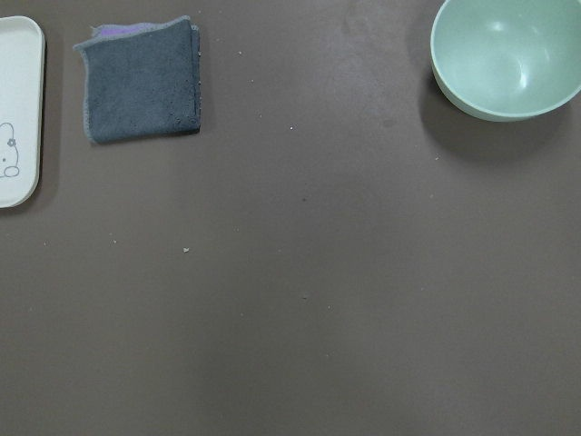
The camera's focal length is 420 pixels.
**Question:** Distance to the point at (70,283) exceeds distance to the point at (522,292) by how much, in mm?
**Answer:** approximately 61 mm

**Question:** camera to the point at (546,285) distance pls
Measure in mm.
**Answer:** approximately 372 mm

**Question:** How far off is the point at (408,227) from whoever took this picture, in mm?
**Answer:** approximately 396 mm

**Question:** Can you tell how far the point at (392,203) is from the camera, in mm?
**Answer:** approximately 402 mm

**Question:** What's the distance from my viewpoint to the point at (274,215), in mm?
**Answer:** approximately 415 mm

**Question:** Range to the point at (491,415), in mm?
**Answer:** approximately 361 mm

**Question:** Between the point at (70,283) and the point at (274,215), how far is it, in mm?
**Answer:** approximately 224 mm

